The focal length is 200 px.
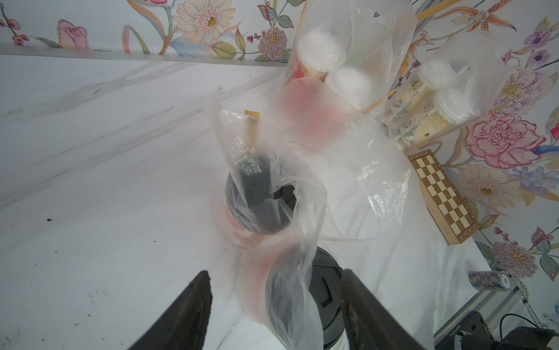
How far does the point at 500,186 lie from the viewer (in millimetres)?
546

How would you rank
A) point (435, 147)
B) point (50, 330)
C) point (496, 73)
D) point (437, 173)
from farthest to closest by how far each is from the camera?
point (435, 147)
point (437, 173)
point (496, 73)
point (50, 330)

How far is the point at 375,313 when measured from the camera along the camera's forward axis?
0.221ft

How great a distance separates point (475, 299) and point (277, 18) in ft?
2.702

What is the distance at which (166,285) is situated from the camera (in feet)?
0.970

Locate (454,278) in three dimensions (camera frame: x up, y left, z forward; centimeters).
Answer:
(-24.8, -43.6, 48.0)

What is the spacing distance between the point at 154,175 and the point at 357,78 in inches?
15.57

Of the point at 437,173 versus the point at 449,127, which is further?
the point at 437,173

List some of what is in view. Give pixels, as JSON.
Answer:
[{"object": "loop handles", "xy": [233, 142]}]

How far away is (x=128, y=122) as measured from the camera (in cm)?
37.4

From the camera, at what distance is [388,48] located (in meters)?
0.286

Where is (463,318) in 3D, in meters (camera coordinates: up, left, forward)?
(-0.314, -0.425, 0.446)

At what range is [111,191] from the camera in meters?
0.320

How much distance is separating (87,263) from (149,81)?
33.6cm

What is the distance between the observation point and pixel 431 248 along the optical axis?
1.595ft

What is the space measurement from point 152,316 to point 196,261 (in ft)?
0.269

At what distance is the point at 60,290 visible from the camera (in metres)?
0.257

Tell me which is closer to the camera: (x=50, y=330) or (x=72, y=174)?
(x=50, y=330)
